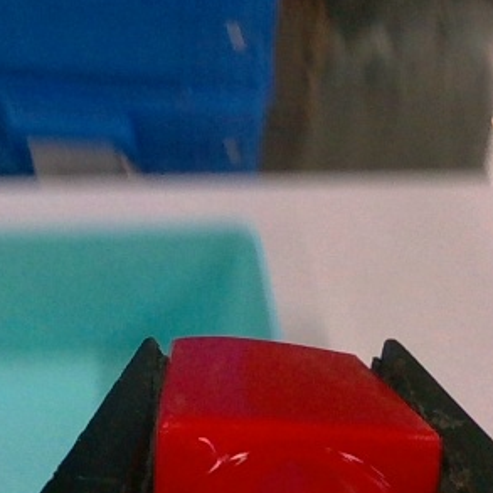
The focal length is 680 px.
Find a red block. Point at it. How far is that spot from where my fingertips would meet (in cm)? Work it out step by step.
Where the fingertips would meet: pixel (263, 366), depth ≈ 10.1 cm
Red block: pixel (288, 465), depth ≈ 7.1 cm
Forward = object depth - fingertip depth = 7.1 - 10.1 = -3.0 cm
Right of the fingertips ≈ 0.0 cm
Down from the fingertips ≈ 0.4 cm
Straight-line distance = sqrt(forward^2 + right^2 + down^2) = sqrt((-3.0)^2 + 0.0^2 + 0.4^2) = 3.0 cm
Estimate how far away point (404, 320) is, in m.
0.437
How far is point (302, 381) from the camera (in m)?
0.086
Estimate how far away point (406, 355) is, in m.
0.094
